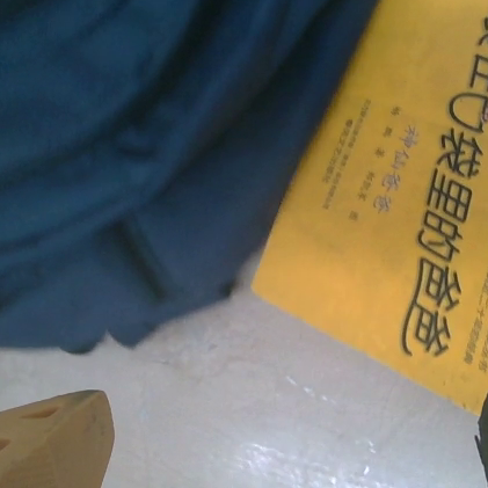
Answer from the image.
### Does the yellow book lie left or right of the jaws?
Right

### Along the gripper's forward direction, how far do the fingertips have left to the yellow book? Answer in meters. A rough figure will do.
About 0.08 m

